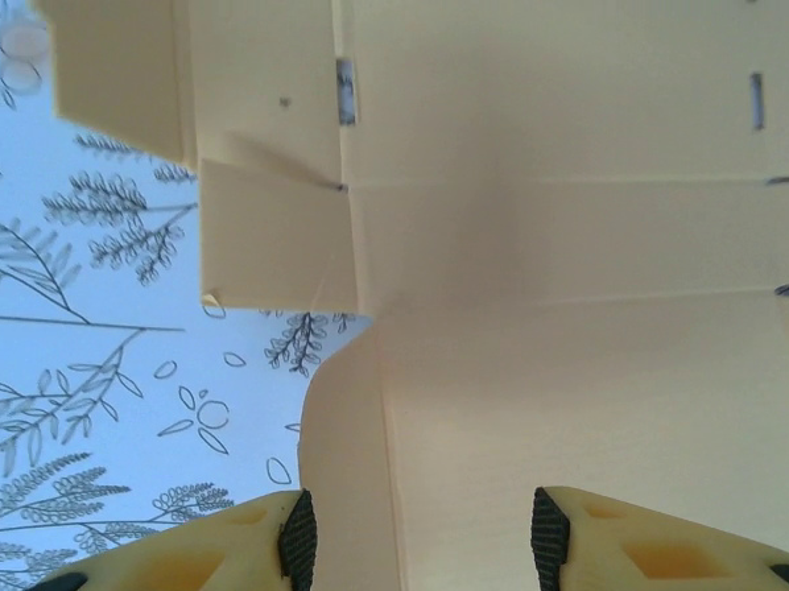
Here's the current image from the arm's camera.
**Question:** Which way should you move, and how far in each direction, so you point directly at the paper box near (554, 224) (centimetres)? A rough figure will do.
**Answer:** right by 4 and up by 3

**Question:** Along the tool's pointing axis, how far past the tip is the paper box near (554, 224) (centimetres)? A rough figure will do.
**Answer:** 9

